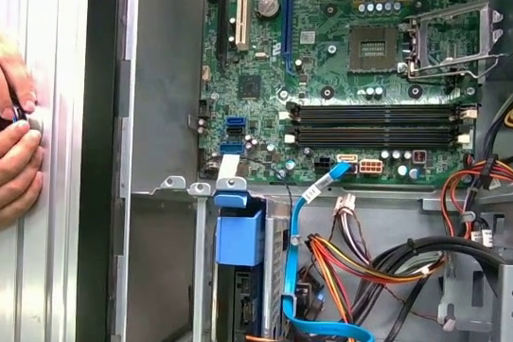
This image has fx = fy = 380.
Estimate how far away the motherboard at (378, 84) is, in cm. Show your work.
True size ~ 24.2 cm
Edge pixels: (202, 84), (477, 84)
Size in pixels = 477 - 202 = 275 px
Distance = focal length * true size / size in pixels = 380 * 24.2 / 275 = 33.4 cm
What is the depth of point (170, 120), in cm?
30.8
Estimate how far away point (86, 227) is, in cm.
20.4
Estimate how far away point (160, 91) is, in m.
0.289
